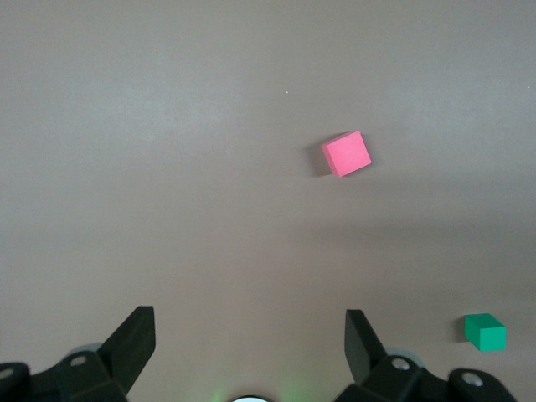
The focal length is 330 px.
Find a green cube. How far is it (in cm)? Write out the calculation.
Position in the image: (484, 331)
Edges: (485, 313), (485, 351)
Span in the image = 351 − 313 = 38 px
True span ≈ 7.3 cm
Depth = focal length × true span ÷ span in the image = 330 × 7.3 ÷ 38 = 63.4 cm
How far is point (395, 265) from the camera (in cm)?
64.5
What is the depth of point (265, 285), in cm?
65.4
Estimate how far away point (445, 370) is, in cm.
69.0
